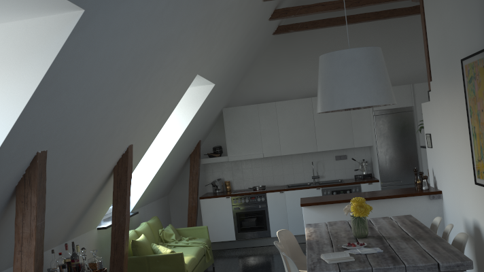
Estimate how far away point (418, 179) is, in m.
7.580
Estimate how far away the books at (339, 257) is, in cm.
468.1
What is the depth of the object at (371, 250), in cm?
484.0
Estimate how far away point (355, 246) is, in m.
5.040
